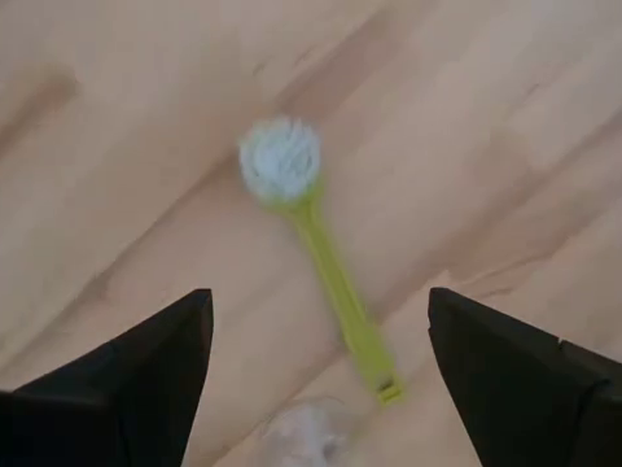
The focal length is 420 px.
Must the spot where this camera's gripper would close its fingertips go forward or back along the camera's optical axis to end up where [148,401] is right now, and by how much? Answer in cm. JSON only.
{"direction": "back", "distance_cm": 4.3}

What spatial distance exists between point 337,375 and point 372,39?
0.202m

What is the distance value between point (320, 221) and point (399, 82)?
87mm

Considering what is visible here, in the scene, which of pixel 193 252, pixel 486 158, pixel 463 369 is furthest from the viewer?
pixel 486 158

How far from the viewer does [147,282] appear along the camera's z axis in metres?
0.228

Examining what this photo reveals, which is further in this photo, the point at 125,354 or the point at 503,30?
the point at 503,30

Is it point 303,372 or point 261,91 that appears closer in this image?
point 261,91

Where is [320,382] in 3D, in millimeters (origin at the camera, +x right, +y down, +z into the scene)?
(6, 97, 274)

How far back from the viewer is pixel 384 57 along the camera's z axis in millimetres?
227

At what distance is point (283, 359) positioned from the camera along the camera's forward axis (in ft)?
0.862

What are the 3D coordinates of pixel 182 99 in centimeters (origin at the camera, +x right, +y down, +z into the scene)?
(-6.5, -6.7, 20.7)

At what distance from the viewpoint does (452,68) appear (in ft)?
0.780

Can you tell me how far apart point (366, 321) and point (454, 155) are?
11.4 cm

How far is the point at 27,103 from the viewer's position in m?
0.190

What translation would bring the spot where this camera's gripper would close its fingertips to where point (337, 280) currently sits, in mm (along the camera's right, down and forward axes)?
(12, 9, 146)

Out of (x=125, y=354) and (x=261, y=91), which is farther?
(x=261, y=91)

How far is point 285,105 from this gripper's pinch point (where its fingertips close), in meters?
0.142

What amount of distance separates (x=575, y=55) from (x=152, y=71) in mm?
240

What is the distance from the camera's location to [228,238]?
233 millimetres

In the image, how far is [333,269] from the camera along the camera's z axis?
0.830ft

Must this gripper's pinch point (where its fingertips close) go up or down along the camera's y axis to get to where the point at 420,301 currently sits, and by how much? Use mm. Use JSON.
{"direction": "down", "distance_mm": 24}

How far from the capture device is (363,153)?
0.238 m

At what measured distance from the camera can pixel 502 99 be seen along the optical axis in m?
0.250

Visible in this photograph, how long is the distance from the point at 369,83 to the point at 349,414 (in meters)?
0.213

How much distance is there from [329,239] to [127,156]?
119 millimetres

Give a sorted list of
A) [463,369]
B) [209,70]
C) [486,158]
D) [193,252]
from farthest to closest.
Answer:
[486,158] → [193,252] → [209,70] → [463,369]

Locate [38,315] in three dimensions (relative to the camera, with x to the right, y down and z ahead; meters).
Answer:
(-0.149, 0.045, 0.218)
